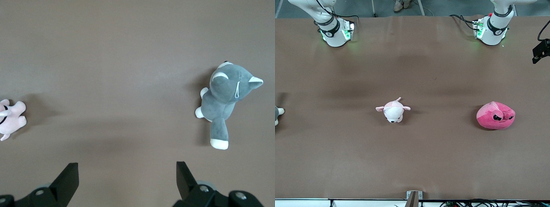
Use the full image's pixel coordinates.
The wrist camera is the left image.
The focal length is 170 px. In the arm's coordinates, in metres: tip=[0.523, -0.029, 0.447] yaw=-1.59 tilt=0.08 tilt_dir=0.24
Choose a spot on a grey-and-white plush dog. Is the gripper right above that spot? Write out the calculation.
Grey-and-white plush dog: pixel (226, 97)
Going straight down, the gripper lands at: (137, 115)
Gap right in the picture ≈ 0.263 m
Gap up in the picture ≈ 0.061 m
Picture right, in the arm's axes = (cos(yaw), sin(yaw)) = (cos(-1.59), sin(-1.59)) = (-0.019, -1.000)
Picture up, in the arm's axes = (-sin(yaw), cos(yaw)) = (1.000, -0.019)
Move = gap right * picture right + gap up * picture up = 0.263 * (-0.019, -1.000) + 0.061 * (1.000, -0.019) = (0.056, -0.264) m
Goal = tip + move = (0.523, -0.029) + (0.056, -0.264) = (0.579, -0.293) m
Length of the move = sqrt(0.056^2 + (-0.264)^2) = 0.270 m
Lined up (within 0.02 m)? 0.270 >= 0.02, so no
